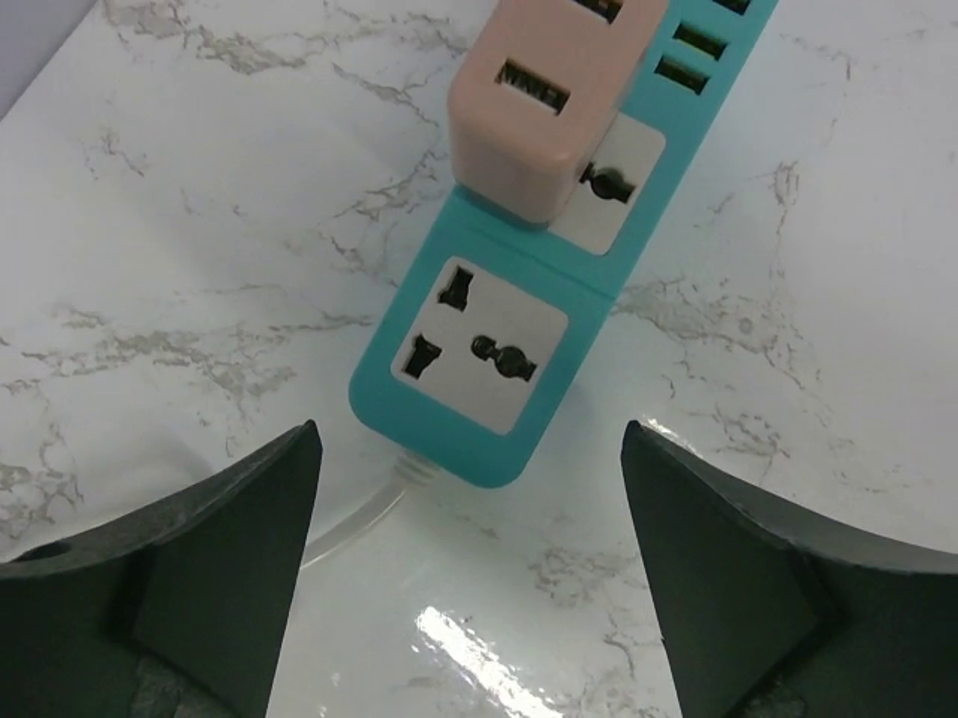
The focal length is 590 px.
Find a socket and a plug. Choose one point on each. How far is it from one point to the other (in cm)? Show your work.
Socket: pixel (481, 343), depth: about 14.2 cm
Plug: pixel (544, 81), depth: about 9.8 cm
Offset across the image: about 4.4 cm
Depth offset = 14.2 - 9.8 = 4.4 cm
Total distance = sqrt(offset across the image^2 + depth offset^2) = sqrt(4.4^2 + 4.4^2) = 6.2 cm
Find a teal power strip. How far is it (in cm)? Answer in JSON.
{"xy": [571, 280], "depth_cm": 14.1}
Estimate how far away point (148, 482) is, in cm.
17.9
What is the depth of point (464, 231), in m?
0.143
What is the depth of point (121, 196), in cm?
18.1
